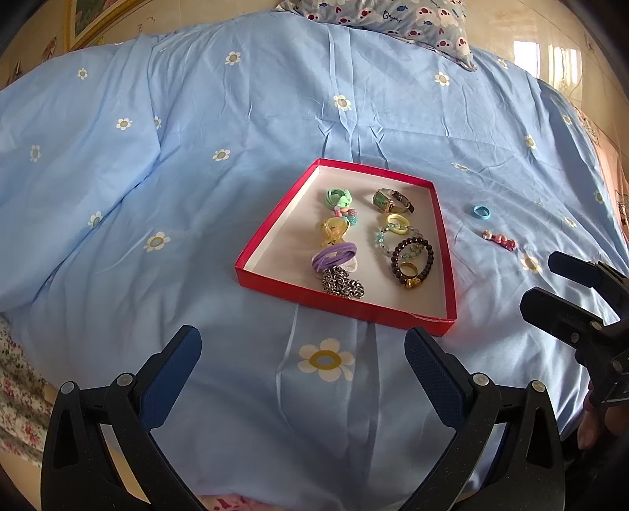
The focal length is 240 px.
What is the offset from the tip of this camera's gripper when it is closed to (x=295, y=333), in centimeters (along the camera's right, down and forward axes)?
(-0.7, 3.2, 7.8)

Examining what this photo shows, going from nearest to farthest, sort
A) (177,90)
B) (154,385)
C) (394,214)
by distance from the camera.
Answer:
(154,385) → (394,214) → (177,90)

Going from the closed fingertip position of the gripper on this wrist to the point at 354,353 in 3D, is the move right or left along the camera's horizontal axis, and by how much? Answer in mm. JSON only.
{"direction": "right", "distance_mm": 43}

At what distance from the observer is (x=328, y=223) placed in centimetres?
26.0

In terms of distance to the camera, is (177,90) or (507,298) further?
(177,90)

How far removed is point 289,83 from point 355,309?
1.852 ft

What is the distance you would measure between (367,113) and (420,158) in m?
0.175

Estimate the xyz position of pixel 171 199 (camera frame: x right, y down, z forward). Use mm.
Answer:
(-270, -121, 436)

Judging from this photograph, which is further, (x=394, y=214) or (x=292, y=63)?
(x=292, y=63)

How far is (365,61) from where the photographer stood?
46.8 centimetres

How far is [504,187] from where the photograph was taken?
0.375m

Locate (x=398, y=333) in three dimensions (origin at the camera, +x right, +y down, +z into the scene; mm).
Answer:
(84, 66, 197)

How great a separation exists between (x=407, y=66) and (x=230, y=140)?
52.8 cm

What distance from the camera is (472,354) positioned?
16.4 cm

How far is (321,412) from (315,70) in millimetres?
660

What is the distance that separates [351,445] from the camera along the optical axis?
134 millimetres

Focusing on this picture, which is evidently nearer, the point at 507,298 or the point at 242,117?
the point at 507,298

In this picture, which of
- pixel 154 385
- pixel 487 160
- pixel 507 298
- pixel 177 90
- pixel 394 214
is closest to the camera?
pixel 154 385

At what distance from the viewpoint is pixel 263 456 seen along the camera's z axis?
138 millimetres

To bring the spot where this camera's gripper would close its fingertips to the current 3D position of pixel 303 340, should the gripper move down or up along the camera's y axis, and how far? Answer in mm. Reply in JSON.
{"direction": "down", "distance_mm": 37}

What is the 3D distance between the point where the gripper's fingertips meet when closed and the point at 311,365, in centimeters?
7.2

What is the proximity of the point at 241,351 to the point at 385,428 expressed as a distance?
0.448 ft

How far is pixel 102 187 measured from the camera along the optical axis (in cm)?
41.2

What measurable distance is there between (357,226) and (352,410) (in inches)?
8.86

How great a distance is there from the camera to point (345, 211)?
1.050 feet

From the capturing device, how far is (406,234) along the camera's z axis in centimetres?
29.7

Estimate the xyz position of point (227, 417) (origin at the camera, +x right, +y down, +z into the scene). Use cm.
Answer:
(-6.2, 13.1, 16.1)
